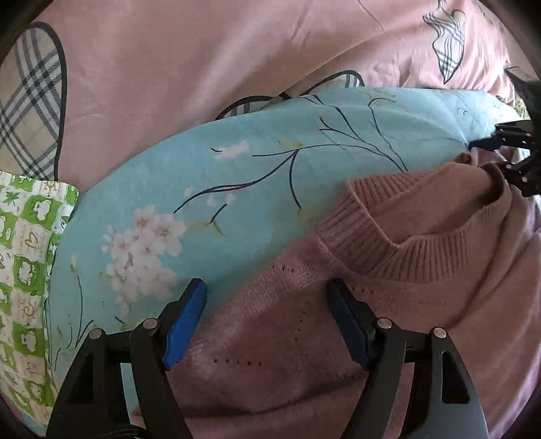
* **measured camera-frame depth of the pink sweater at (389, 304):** 9.5 cm
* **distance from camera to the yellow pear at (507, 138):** no yellow pear visible
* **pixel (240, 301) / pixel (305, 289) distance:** 3.3 cm
